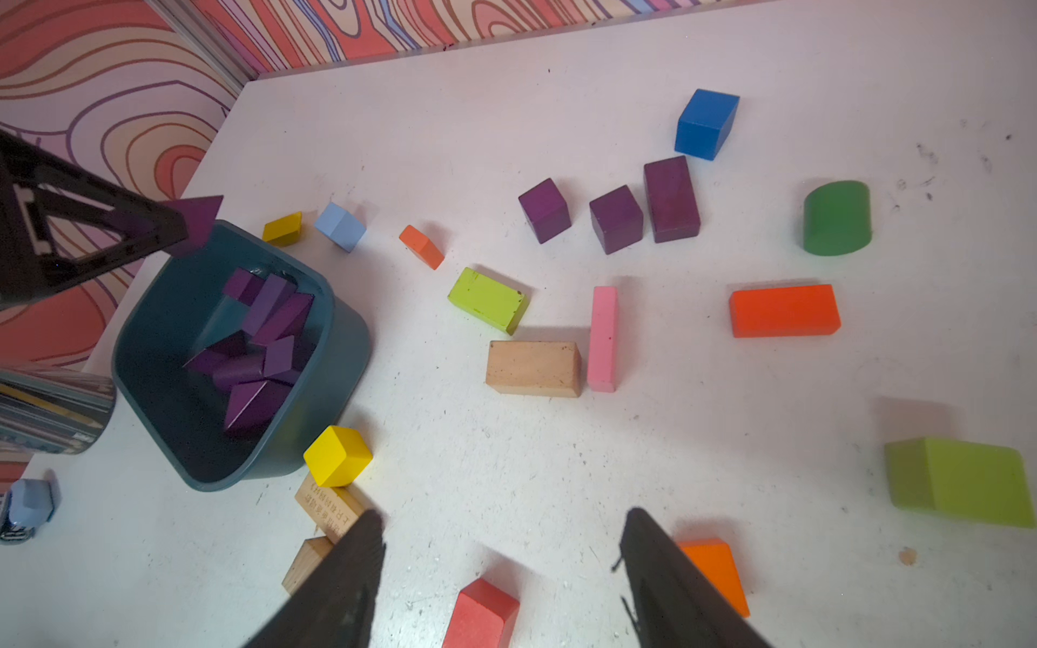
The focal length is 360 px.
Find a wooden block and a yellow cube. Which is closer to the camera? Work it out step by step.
Wooden block: at (533, 366), depth ≈ 24.2 cm
Yellow cube: at (336, 455), depth ≈ 26.7 cm
Comparison: 24.2 < 26.7
Closer: wooden block
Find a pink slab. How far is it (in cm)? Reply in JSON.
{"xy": [603, 336], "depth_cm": 23.6}
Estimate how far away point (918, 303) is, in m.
0.21
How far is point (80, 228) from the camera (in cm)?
49.7
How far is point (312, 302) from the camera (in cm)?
36.9
